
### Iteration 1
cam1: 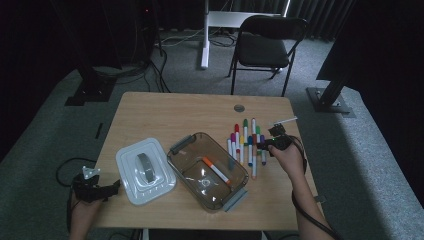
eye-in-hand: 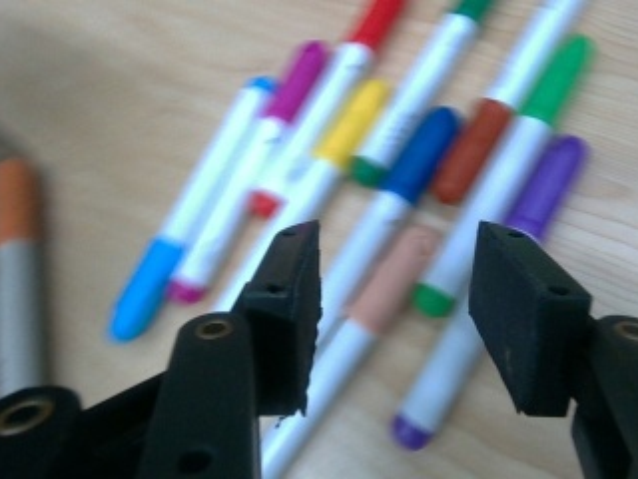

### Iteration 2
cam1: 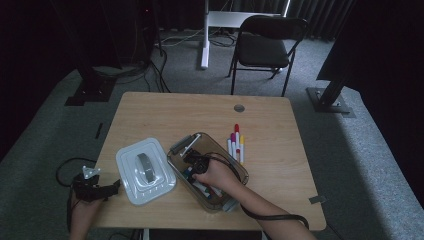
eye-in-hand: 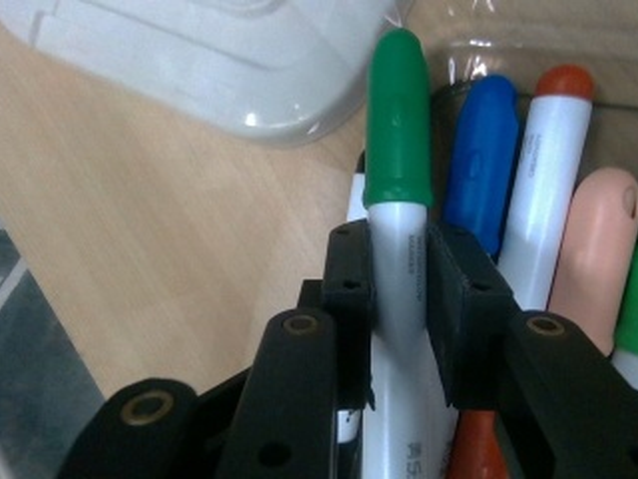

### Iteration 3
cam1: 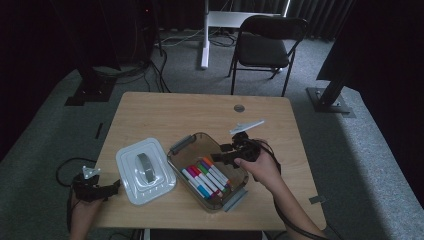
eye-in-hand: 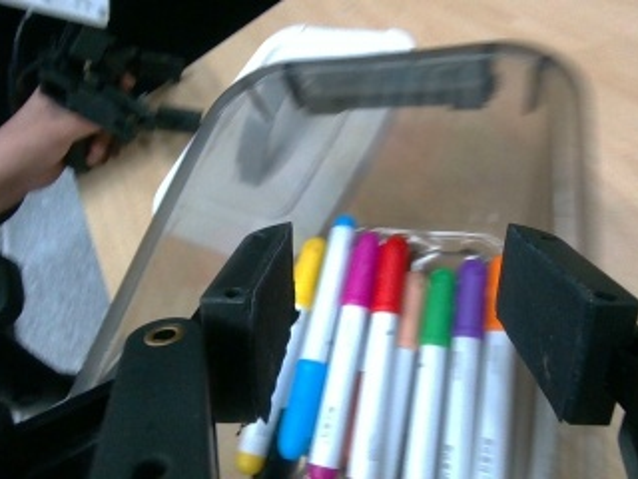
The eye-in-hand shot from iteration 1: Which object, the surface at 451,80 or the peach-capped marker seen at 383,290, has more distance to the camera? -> surface at 451,80
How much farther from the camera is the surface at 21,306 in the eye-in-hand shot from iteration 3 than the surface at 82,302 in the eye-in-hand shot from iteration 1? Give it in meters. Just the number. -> 0.200
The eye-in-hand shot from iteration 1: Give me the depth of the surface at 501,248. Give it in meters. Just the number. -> 0.086
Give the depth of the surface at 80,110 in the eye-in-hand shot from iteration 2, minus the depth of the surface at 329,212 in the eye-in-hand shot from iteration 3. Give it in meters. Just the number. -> -0.132
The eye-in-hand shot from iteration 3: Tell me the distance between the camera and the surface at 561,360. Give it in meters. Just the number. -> 0.074
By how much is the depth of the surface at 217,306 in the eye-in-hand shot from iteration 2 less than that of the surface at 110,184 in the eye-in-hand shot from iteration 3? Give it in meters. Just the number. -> 0.269
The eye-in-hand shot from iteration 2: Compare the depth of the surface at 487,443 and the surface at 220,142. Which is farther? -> surface at 220,142
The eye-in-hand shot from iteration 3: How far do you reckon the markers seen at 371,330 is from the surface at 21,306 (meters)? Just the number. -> 0.347
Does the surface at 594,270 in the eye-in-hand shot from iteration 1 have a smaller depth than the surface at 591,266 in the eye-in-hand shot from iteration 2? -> No.
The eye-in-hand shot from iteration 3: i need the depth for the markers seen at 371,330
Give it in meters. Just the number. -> 0.234
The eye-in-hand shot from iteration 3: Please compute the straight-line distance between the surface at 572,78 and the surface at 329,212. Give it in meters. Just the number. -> 0.190
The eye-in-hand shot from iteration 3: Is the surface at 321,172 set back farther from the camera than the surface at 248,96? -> Yes.
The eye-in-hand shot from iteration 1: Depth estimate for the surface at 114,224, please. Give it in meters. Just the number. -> 0.221
